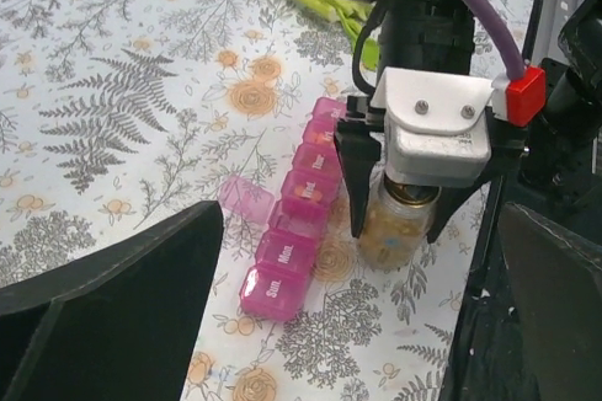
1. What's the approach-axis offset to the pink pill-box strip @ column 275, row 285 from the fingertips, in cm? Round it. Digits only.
6
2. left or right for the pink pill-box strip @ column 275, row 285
left
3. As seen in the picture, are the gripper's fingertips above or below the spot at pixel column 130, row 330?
above
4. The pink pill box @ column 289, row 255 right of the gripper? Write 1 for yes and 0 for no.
0
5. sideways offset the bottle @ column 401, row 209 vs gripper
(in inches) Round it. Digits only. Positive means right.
1
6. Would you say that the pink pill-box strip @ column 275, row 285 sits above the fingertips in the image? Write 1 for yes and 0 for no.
0
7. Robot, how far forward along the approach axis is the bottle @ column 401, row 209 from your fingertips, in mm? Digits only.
87
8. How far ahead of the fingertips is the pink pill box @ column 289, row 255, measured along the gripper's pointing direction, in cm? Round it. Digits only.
8
